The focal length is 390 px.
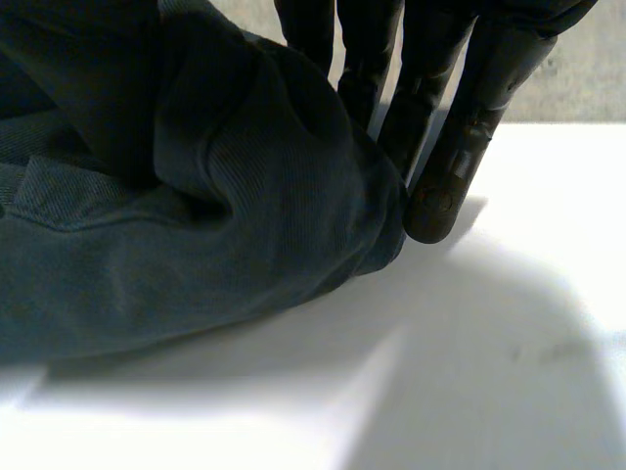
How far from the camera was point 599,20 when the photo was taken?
463 millimetres

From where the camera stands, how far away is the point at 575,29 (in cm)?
47.7

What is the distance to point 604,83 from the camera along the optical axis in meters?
0.482

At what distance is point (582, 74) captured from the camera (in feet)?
1.608

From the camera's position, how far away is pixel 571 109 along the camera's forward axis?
50.8 centimetres
